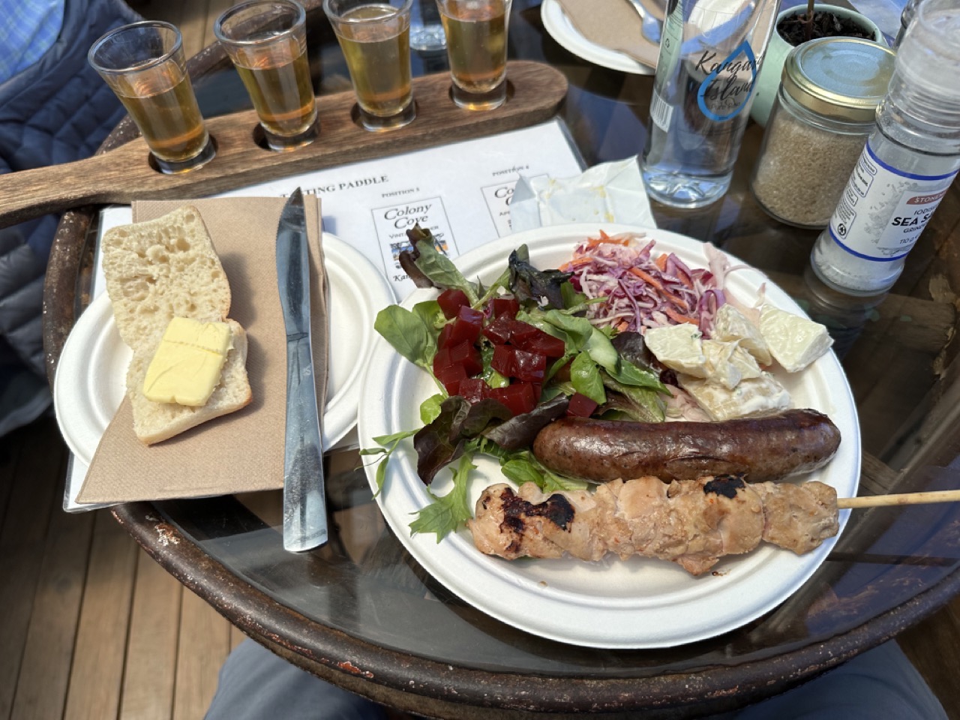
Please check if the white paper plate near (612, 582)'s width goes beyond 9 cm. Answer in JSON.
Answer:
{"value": true}
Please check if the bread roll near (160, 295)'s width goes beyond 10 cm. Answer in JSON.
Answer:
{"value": false}
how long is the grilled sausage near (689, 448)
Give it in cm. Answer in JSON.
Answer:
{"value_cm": 14}
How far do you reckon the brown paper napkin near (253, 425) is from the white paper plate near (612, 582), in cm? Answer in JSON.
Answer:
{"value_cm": 19}
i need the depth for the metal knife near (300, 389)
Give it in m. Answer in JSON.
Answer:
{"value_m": 0.41}
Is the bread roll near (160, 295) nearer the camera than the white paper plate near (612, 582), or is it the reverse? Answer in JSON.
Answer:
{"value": "white paper plate"}
